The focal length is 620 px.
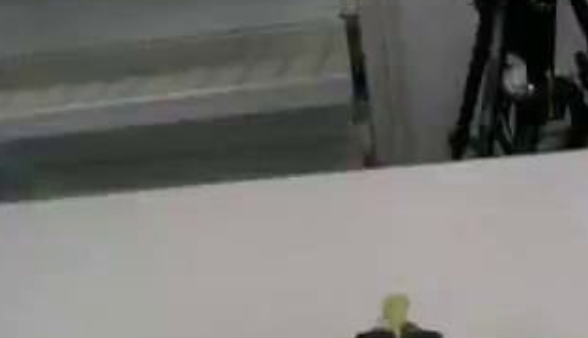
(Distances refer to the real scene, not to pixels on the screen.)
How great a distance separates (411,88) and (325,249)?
1.085 meters

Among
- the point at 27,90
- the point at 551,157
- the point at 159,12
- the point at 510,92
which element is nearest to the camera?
the point at 551,157

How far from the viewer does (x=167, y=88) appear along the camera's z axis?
38.00 inches

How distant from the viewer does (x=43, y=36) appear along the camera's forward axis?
4.340 feet

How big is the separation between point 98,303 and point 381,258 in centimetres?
14.8

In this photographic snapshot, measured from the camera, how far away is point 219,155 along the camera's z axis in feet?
4.304

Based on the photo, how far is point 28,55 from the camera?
1.343m

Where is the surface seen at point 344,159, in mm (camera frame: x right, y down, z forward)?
(105, -17, 1254)

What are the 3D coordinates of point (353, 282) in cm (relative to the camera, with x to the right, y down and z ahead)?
(3.0, 5.6, 30.3)

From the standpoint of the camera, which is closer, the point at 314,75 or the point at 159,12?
the point at 314,75

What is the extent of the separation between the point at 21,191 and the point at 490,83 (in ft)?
3.380

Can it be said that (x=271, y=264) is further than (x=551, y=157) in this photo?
No

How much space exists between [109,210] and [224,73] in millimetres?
582

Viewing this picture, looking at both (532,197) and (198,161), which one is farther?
(198,161)

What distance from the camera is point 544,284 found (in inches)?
10.62

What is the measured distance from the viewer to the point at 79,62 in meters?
1.207

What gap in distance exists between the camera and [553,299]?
0.848 ft

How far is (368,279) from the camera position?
0.995 ft

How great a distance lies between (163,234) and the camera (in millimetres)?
391

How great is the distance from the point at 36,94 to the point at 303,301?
2.878 feet

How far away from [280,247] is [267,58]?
71.5 centimetres

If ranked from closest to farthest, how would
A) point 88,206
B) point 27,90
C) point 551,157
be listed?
1. point 551,157
2. point 88,206
3. point 27,90

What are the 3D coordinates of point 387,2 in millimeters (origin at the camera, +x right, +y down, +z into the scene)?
(199, -345, 1304)
